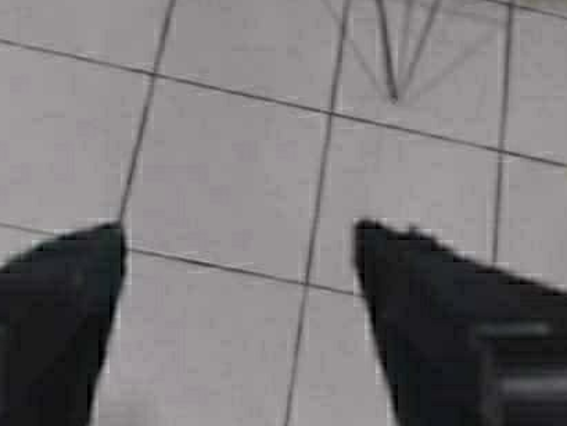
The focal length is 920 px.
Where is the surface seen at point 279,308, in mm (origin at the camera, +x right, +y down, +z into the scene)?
(-6, 138, 1325)

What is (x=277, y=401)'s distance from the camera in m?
1.281

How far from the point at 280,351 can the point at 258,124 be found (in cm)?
35.1

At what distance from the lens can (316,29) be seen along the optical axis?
4.871 feet

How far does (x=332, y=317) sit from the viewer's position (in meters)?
1.338

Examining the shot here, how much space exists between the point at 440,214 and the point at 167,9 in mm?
534

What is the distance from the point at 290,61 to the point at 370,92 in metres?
0.137

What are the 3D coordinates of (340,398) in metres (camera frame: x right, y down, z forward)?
(0.080, 0.262, 1.301)

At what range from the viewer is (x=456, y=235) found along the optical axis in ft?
4.667

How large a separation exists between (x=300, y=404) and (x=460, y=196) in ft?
1.373

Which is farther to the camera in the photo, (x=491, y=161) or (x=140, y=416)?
(x=491, y=161)

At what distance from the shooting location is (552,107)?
1531 millimetres

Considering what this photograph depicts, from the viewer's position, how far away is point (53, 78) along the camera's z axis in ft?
4.485

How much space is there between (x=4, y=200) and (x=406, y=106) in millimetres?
638

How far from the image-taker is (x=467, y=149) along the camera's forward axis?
1473 mm

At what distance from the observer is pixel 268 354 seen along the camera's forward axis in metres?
1.300

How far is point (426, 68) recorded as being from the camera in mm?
1506

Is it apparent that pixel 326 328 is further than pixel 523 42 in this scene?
No

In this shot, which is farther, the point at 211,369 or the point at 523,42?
the point at 523,42

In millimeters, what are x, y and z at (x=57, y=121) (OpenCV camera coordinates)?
(-333, -135, 1348)
